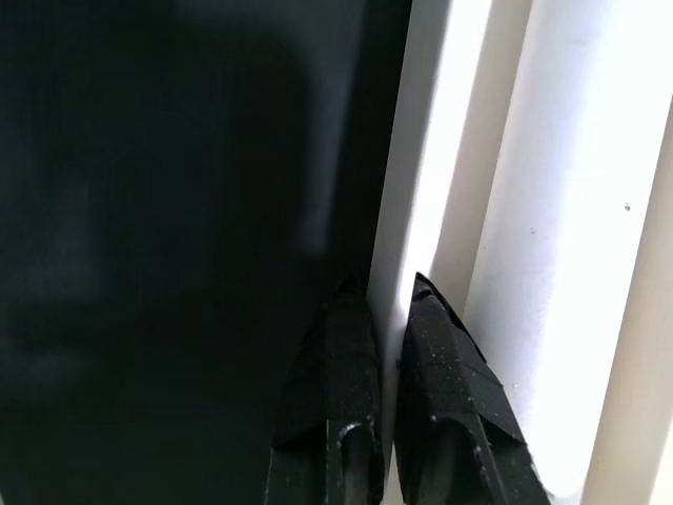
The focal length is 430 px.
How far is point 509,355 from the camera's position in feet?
0.29

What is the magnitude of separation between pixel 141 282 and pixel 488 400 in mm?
81

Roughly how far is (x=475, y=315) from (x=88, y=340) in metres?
0.09

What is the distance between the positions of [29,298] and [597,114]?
13.0cm

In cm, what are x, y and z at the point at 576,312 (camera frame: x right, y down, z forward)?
(4.7, 1.3, 8.4)

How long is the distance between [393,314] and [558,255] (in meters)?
0.04

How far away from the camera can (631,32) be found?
0.08m

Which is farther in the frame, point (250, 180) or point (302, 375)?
point (250, 180)

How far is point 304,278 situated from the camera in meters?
0.11

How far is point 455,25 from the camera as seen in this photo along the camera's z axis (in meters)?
0.07

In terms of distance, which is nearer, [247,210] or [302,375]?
[302,375]

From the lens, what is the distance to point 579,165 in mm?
82

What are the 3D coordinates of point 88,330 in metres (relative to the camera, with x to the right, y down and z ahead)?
(-0.061, 0.020, 0.103)

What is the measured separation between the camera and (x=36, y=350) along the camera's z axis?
0.337 feet

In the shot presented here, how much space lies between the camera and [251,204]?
0.332 feet

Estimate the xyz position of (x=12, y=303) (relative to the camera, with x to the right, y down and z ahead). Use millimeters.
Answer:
(-78, 13, 100)

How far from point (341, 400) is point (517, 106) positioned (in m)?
0.07

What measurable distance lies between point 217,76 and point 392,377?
74mm

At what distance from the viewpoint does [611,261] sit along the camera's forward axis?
0.278 ft

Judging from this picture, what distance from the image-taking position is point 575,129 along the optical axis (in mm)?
81
